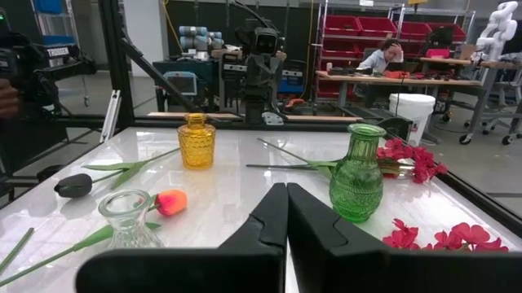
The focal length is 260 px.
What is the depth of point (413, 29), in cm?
418.5
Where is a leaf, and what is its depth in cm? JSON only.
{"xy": [122, 166], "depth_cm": 46.2}
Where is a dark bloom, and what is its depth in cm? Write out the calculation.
Location: (73, 187)
Opposite edges: (71, 177), (76, 197)
Span in the image = √((76 - 71)² + (197 - 177)²) = 21 px
Actual span ≈ 3.2 cm
Distance = focal length × actual span / span in the image = 260 × 3.2 / 21 = 39.6 cm
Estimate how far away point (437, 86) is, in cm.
310.7
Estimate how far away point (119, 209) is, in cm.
19.9
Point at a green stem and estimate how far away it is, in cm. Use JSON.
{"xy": [15, 251], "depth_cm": 29.6}
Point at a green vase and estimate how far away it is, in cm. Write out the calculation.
Location: (356, 183)
Opposite edges: (334, 172), (381, 174)
Span in the image = √((381 - 334)² + (174 - 172)²) = 47 px
Actual span ≈ 6.2 cm
Distance = focal length × actual span / span in the image = 260 × 6.2 / 47 = 34.3 cm
